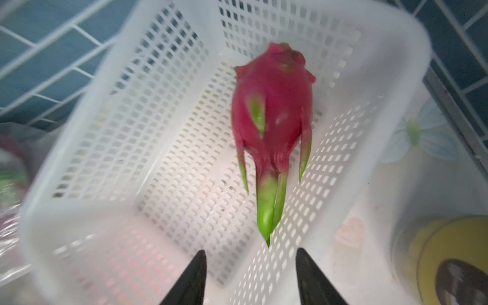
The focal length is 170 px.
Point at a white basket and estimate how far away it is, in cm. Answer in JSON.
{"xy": [138, 197], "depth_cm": 27.4}
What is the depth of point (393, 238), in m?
0.204
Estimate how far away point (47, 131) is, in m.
0.364
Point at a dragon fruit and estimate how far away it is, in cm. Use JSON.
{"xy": [272, 98], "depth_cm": 15.2}
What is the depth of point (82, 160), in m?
0.197
